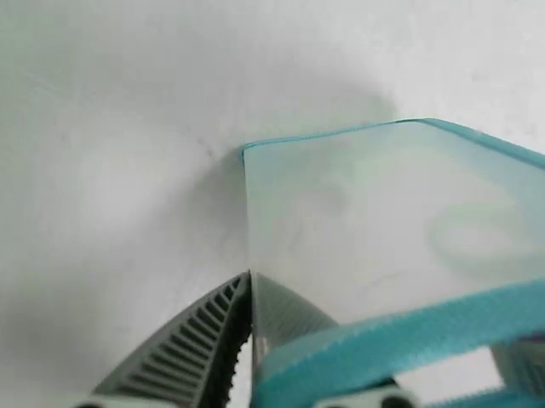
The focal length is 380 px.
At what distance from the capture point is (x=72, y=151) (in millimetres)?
271

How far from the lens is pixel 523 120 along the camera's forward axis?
286 millimetres

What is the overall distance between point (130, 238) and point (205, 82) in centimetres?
12.3

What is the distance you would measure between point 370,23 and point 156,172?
0.19 m

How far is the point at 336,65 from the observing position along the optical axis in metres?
0.28

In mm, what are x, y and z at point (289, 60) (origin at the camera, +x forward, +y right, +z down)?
(279, 12, -104)

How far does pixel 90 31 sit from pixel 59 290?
0.603 ft

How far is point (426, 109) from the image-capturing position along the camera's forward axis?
283mm

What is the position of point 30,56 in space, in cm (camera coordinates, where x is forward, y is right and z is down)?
(27.1, -17.1, -10.4)

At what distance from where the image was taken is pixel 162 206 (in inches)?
10.76

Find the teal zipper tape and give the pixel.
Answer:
(400, 341)

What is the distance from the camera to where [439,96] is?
0.929ft

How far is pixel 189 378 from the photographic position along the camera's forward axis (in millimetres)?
85

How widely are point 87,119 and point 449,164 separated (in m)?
0.25

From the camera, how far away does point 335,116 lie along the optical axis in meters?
0.28
